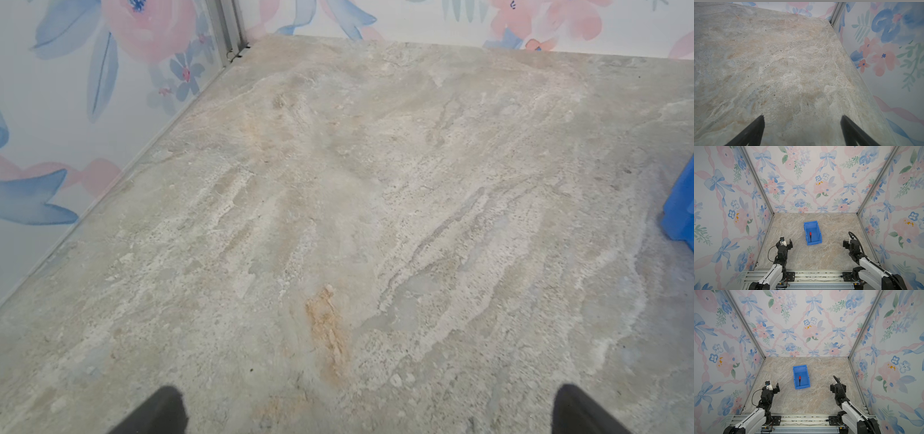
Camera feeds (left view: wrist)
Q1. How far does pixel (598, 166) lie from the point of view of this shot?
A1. Around 31 cm

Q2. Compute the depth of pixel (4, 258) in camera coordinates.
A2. Around 32 cm

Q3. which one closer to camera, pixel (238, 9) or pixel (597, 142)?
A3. Pixel (597, 142)

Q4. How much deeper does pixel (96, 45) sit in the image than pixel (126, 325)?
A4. Around 12 cm

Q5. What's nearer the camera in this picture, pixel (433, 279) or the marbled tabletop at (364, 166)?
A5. Pixel (433, 279)

